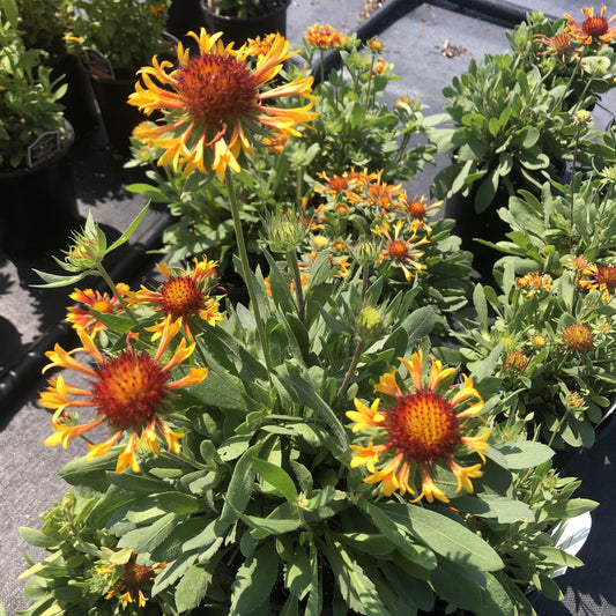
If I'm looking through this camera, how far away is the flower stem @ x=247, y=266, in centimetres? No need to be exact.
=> Around 41 centimeters.
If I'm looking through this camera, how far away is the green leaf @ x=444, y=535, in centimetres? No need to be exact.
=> Around 43 centimeters.
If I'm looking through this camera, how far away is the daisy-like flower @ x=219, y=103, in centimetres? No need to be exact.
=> Around 38 centimeters.
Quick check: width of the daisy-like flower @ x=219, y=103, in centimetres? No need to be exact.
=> 8 centimeters, roughly.
